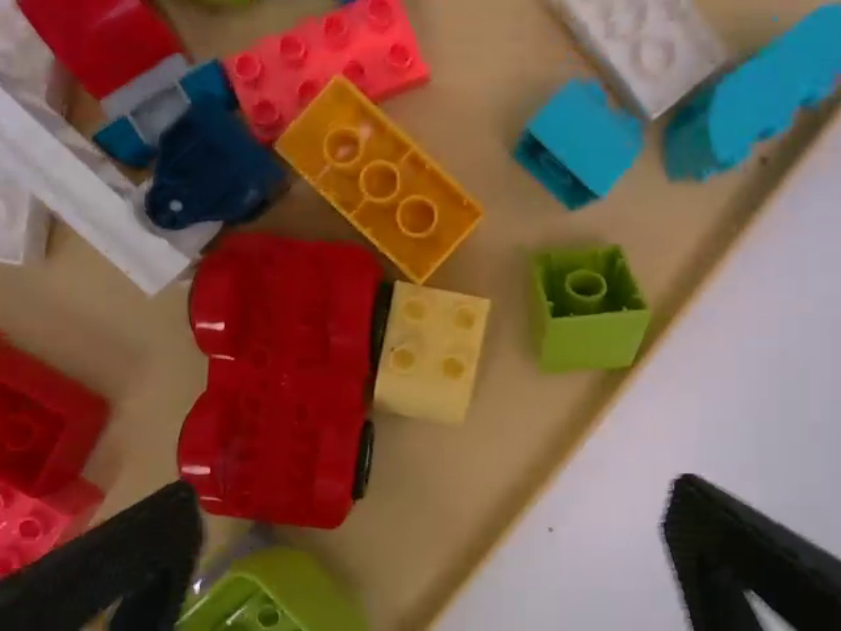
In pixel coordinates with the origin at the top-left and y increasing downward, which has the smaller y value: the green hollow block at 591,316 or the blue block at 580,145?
the blue block

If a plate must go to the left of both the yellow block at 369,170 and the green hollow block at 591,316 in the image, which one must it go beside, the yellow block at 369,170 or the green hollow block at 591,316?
the yellow block

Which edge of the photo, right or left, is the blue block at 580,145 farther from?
left

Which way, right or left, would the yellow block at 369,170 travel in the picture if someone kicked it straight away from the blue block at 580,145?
left

